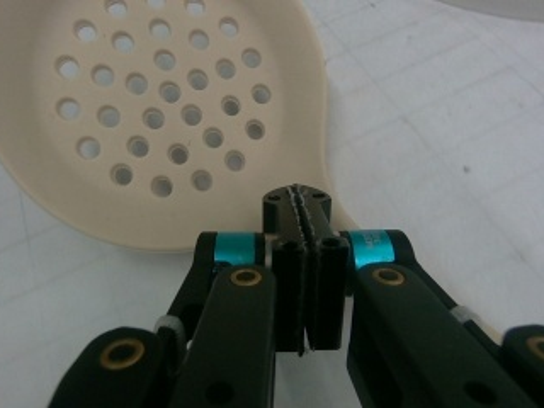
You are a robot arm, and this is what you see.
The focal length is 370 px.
Which of the point at (77,164) and the point at (361,174) is the camera farther from?
the point at (361,174)
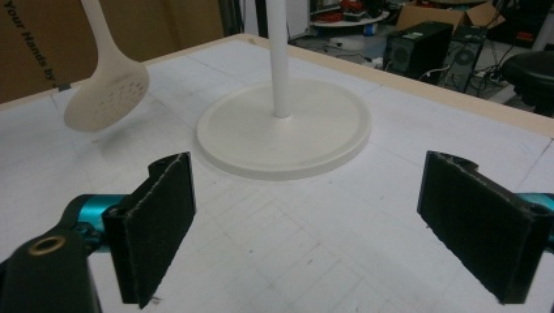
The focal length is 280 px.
Which of the point at (495,31) and the point at (444,76) is the camera farther from?
the point at (495,31)
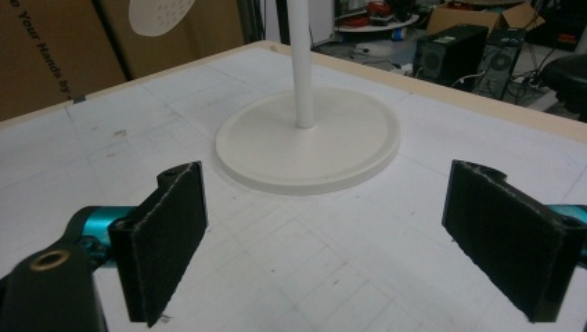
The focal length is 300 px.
Which of the point at (406,18) and the point at (54,305) is the camera farther from?
the point at (406,18)
